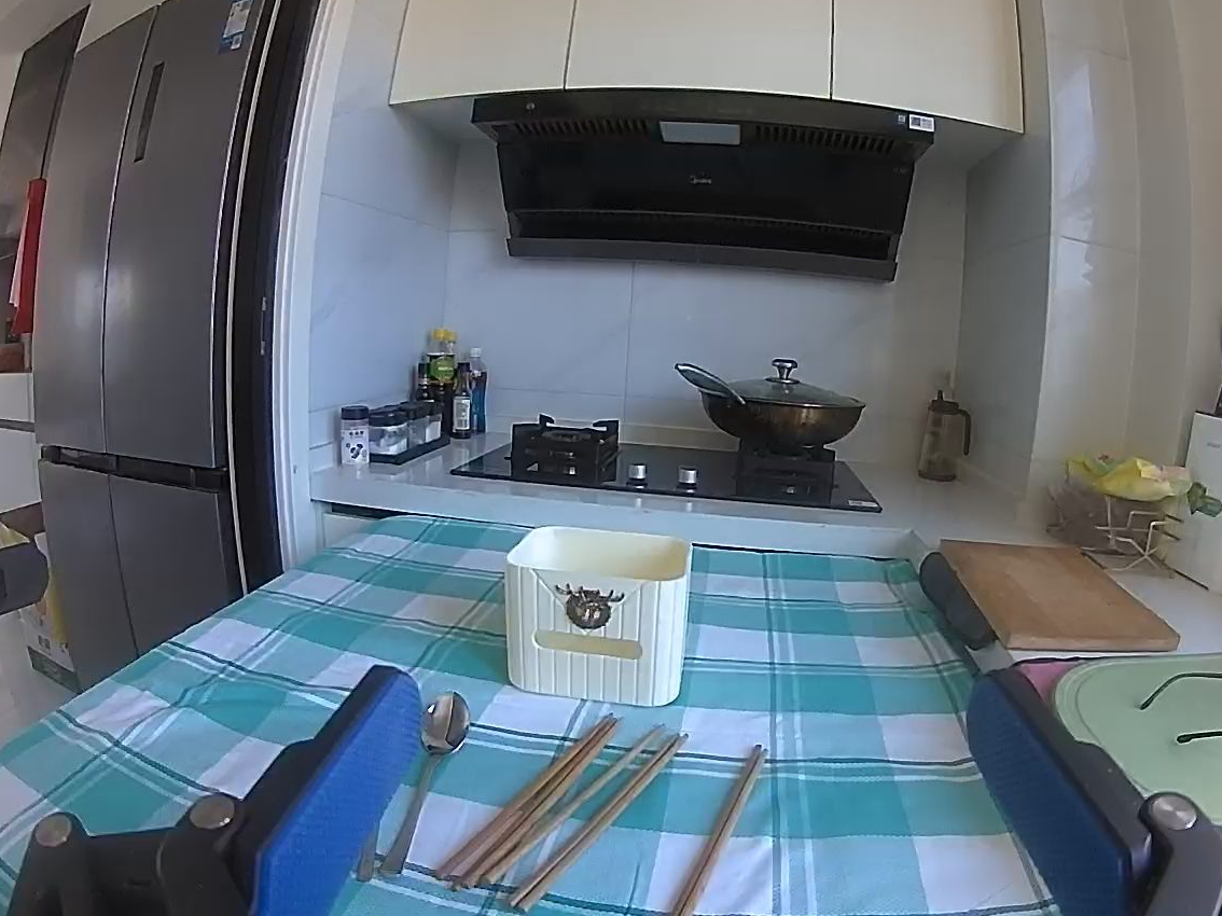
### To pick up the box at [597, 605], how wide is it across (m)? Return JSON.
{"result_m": 0.157}

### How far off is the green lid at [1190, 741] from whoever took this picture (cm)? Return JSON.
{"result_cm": 36.1}

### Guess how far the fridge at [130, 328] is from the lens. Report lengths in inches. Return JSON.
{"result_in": 37.8}

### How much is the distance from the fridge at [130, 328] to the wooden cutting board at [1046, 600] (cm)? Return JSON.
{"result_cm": 161.8}

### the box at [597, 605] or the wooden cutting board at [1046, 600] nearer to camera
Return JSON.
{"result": "box"}

